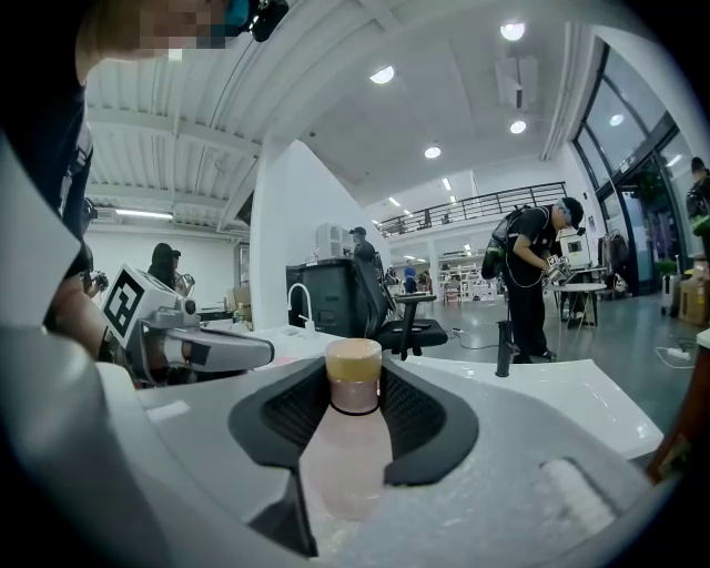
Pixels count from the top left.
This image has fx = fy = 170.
Distance, point (428, 330) to point (325, 196), in m?
2.84
Is a tan cap in the frame?
Yes
which is nearer, point (485, 208) or point (355, 224)
point (355, 224)
